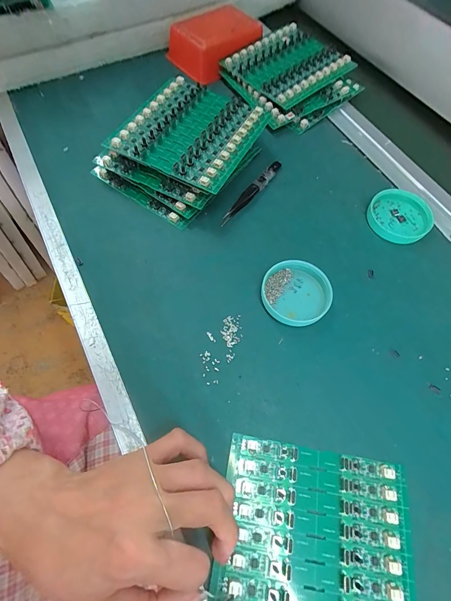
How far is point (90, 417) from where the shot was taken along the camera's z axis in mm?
380

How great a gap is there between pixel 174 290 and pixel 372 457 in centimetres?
22.0

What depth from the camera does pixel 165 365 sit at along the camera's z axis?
26.8cm

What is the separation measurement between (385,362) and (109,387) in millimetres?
242

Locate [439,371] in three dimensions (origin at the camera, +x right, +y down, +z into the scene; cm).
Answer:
(19.1, 6.3, 27.6)

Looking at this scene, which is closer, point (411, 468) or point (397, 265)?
point (411, 468)

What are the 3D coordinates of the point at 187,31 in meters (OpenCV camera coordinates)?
(-0.058, -0.408, 0.466)

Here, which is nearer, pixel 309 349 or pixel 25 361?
pixel 309 349

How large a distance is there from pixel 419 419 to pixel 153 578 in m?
0.225

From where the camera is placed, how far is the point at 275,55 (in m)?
0.449

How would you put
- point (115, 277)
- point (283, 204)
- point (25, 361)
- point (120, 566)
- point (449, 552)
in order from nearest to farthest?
1. point (120, 566)
2. point (449, 552)
3. point (115, 277)
4. point (283, 204)
5. point (25, 361)

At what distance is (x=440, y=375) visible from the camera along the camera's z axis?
274 millimetres

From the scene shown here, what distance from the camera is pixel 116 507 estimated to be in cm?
18.1

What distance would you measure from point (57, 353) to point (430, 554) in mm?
1091

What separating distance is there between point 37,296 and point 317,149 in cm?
107.2

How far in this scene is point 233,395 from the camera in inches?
10.17

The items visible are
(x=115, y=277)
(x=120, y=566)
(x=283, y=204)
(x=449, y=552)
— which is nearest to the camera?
(x=120, y=566)

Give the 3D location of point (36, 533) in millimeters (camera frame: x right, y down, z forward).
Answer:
(-112, 138, 182)

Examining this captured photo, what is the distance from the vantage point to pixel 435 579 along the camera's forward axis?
0.211 m

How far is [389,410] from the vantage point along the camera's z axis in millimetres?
258

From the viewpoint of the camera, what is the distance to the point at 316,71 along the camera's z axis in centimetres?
43.2

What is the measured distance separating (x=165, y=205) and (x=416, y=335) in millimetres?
285

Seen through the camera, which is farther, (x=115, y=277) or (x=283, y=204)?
(x=283, y=204)
